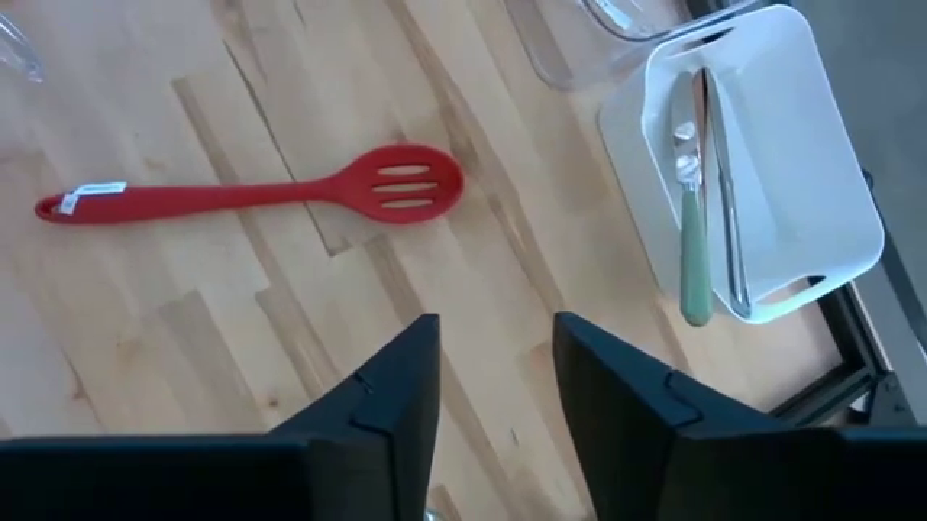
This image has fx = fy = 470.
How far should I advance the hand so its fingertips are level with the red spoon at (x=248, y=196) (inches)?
8.3 in
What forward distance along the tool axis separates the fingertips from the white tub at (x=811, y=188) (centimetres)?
26.2 cm
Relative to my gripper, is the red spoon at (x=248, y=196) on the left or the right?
Left
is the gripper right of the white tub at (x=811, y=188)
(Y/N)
N
